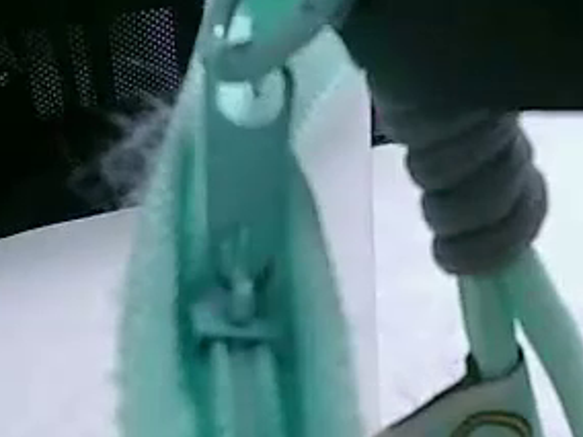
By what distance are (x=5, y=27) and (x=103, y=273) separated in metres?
0.19

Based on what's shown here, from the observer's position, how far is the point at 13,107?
0.63m

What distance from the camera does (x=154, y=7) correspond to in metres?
0.62

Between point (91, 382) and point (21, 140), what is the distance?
0.891 feet

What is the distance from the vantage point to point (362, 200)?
55.9 centimetres

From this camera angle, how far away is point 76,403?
417 mm

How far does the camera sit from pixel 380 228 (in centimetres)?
53.2

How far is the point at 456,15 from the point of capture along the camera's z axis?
0.294ft

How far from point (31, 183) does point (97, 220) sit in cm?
13.6

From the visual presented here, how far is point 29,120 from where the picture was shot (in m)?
0.64

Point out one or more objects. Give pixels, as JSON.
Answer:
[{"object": "zipper", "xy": [235, 413]}]

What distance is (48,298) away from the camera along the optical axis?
0.49 metres

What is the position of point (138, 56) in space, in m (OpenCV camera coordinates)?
(-0.102, -0.108, 0.637)

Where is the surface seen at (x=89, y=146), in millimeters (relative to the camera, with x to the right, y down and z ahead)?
(-142, -50, 664)
